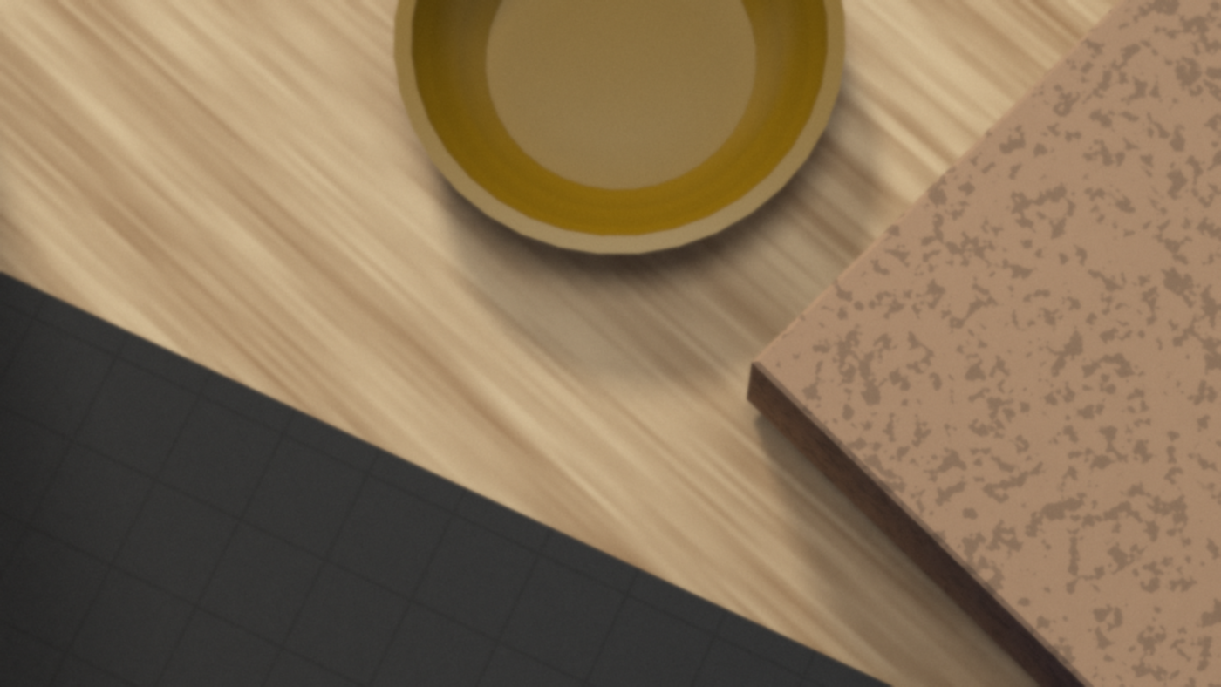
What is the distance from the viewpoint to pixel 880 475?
1.199 ft

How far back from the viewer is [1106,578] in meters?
0.361

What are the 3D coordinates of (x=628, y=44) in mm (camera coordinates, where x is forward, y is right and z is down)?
(413, 3, -52)

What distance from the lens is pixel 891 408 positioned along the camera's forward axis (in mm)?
368

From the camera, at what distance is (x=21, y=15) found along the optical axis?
1.383 ft

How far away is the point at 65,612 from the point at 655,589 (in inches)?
3.89

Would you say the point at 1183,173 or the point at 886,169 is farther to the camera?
the point at 886,169

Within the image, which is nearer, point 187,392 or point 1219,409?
point 1219,409

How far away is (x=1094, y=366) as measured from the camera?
368mm

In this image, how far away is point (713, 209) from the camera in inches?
15.54

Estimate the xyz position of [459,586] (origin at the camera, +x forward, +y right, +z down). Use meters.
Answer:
(0.395, -0.025, 0.041)

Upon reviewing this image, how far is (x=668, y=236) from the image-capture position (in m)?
0.392

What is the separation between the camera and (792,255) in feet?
1.338

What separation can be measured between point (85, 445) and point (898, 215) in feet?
0.475

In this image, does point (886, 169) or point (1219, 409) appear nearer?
point (1219, 409)

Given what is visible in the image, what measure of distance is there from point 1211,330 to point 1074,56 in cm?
4.9

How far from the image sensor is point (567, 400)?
40.3cm

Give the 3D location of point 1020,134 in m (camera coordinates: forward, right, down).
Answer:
(0.377, 0.065, -0.033)

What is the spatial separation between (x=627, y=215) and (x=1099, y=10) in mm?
92

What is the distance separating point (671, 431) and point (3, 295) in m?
0.118

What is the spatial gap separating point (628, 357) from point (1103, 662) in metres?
0.097
